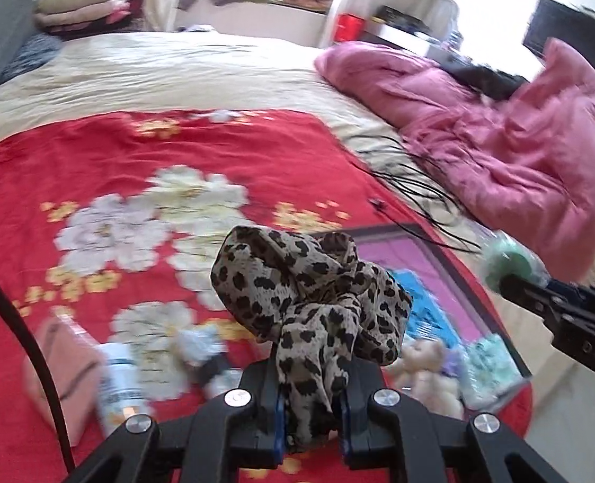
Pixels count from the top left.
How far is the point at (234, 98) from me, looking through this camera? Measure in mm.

798

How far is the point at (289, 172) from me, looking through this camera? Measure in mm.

581

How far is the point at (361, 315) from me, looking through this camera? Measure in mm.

113

